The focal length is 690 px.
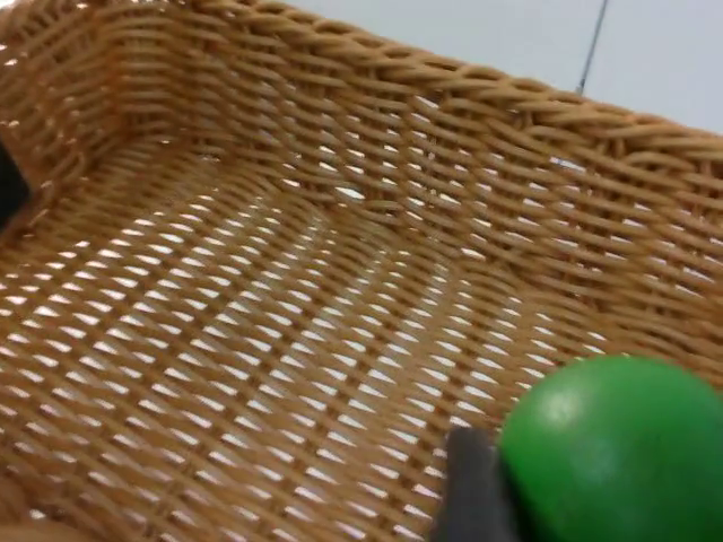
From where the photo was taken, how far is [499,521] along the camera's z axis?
0.08 metres

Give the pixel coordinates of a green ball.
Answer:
(621, 440)

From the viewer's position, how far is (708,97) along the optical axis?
1.220 ft

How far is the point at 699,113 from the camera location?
0.38m

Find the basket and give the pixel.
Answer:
[260,305]

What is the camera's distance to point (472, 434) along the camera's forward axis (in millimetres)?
111
